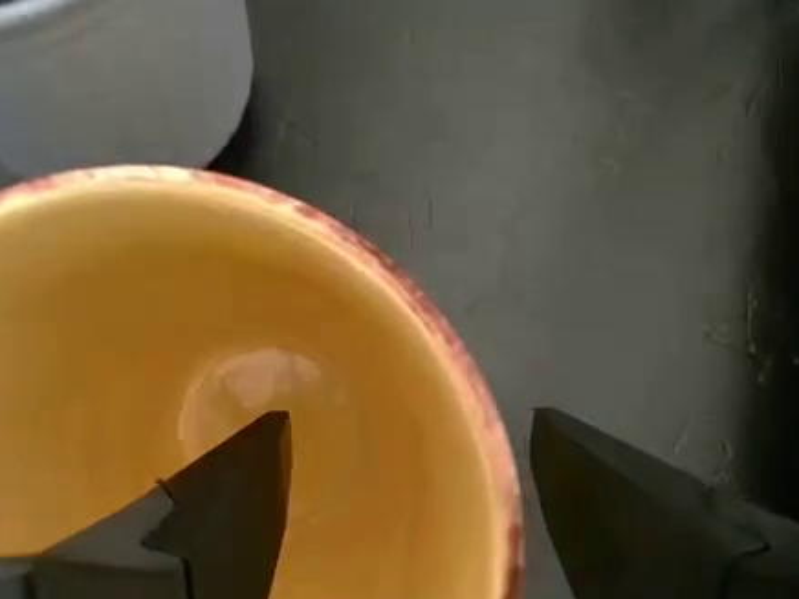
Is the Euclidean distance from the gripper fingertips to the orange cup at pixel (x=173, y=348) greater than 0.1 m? No
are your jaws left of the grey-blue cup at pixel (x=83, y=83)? No
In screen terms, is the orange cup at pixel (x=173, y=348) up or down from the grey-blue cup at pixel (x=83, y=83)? Down
